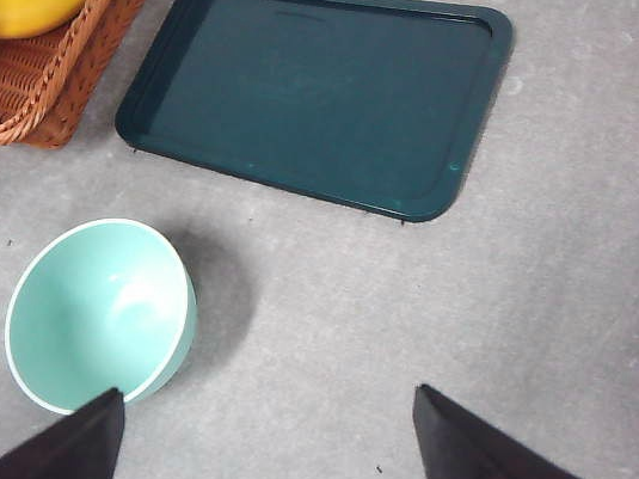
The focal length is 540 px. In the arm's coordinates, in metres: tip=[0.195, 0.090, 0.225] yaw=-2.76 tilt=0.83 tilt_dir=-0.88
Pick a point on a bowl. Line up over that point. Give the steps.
Bowl: at (100, 315)
Spot straight below the gripper: (381, 468)
Offset right in the picture ≈ -0.186 m
Offset up in the picture ≈ 0.101 m
Picture right, in the arm's axes = (cos(yaw), sin(yaw)) = (cos(-2.76), sin(-2.76)) = (-0.928, -0.372)
Picture up, in the arm's axes = (-sin(yaw), cos(yaw)) = (0.372, -0.928)
Move = offset right · picture right + offset up · picture up = -0.186 · (-0.928, -0.372) + 0.101 · (0.372, -0.928) = (0.210, -0.025) m
Goal = tip + move = (0.195, 0.090) + (0.210, -0.025) = (0.405, 0.065) m
Distance to move = √(0.210² + (-0.025)²) = 0.211 m
Lined up before the move (within 0.02 m)? 0.211 ≥ 0.02, so no
